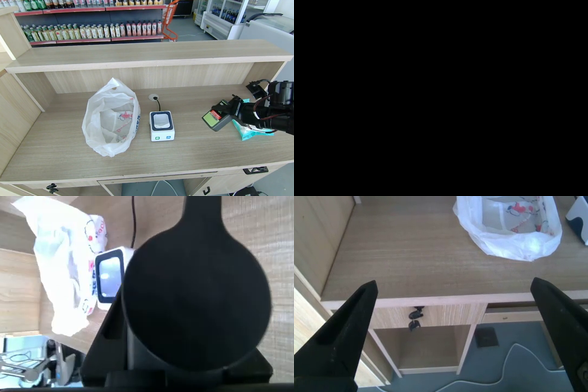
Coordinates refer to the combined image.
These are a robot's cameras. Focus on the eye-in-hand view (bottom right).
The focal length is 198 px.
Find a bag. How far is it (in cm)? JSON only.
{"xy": [508, 218], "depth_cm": 49.2}
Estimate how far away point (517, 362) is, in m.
1.001
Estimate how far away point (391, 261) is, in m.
0.413
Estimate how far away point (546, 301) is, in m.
0.109
